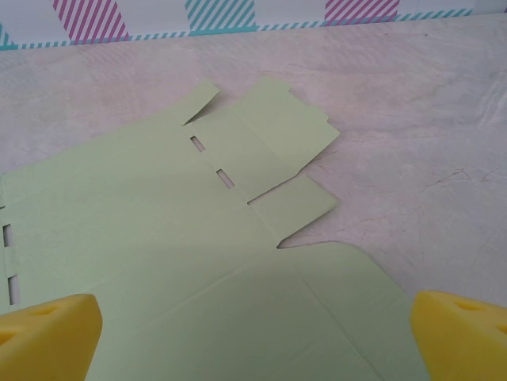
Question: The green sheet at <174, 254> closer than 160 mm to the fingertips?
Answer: Yes

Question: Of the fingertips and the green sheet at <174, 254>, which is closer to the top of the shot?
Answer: The green sheet at <174, 254>

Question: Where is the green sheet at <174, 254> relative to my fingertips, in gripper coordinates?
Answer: Left 47 mm, down 44 mm and forward 83 mm

